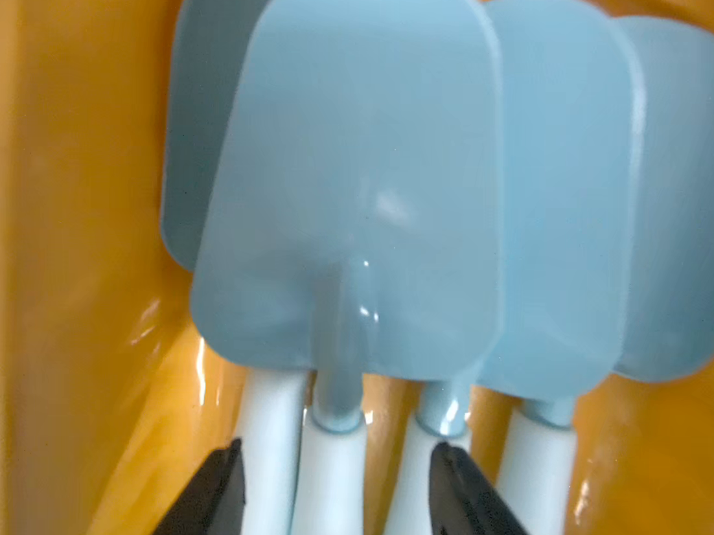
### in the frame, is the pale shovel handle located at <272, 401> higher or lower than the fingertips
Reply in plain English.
The pale shovel handle located at <272, 401> is higher in the frame.

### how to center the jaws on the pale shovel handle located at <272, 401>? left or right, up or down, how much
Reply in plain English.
You'd go 14 mm to the left and 2 mm up.

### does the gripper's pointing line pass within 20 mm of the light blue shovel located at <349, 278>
Nope

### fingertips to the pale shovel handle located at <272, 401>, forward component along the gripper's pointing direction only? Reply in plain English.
17 mm ahead.

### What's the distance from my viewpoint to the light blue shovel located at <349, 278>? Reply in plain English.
Approximately 90 mm.

